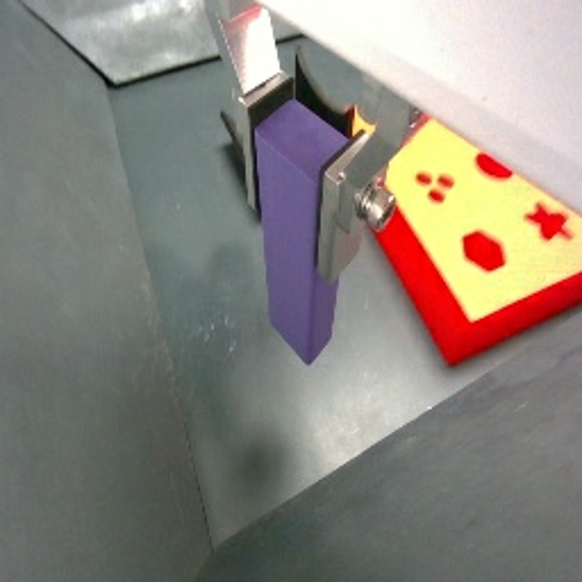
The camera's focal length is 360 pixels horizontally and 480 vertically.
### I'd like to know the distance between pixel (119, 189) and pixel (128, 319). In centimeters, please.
Looks like 14.9 cm.

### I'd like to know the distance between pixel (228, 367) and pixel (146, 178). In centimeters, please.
Looks like 22.5 cm.

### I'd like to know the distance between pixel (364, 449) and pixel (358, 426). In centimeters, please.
Looks like 1.4 cm.

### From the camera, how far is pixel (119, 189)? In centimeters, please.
Estimated at 38.0 cm.

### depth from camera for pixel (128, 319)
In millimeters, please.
281 mm or so.

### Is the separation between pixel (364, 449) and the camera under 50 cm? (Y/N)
Y.

